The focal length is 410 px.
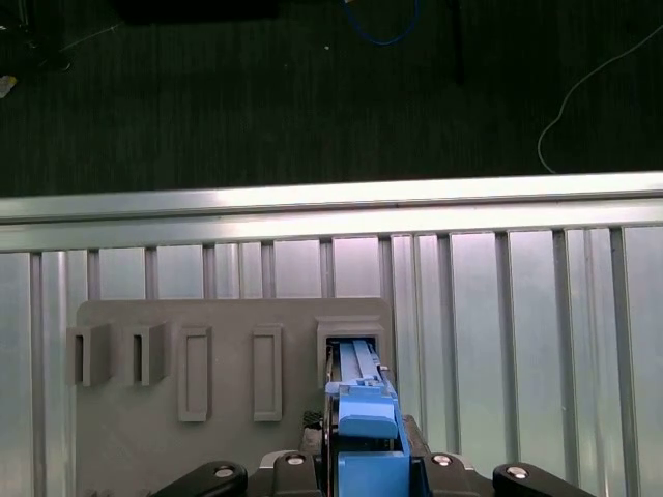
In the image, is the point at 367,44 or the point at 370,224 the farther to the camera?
the point at 367,44

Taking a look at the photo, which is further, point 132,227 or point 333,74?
point 333,74

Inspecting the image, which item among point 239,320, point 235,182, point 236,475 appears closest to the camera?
point 236,475

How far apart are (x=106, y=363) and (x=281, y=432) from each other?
0.393 ft

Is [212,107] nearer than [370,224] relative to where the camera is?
No

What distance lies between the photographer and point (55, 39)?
110.2 centimetres

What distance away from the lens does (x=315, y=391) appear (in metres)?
0.27

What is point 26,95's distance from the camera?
110.1 cm

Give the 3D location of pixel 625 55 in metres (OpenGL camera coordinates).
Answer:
(0.822, 0.556, -1.135)

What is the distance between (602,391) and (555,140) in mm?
1024

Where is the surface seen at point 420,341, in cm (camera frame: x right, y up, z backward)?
(6.0, -5.9, -27.6)

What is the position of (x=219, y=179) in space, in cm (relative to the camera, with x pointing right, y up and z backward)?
(-29.8, 19.6, -108.4)

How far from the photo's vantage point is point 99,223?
0.909ft

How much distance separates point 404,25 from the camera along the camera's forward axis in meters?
1.12

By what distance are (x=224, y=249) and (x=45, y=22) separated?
1254 millimetres

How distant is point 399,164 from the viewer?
1.09 metres

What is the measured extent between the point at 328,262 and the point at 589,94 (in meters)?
1.20

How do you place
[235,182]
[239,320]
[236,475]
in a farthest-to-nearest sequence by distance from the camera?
[235,182]
[239,320]
[236,475]

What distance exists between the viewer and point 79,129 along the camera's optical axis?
1.09 metres

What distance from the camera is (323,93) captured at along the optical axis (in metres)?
1.10

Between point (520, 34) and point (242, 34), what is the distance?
76.6 cm

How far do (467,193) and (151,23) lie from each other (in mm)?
1167

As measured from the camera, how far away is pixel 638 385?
275mm
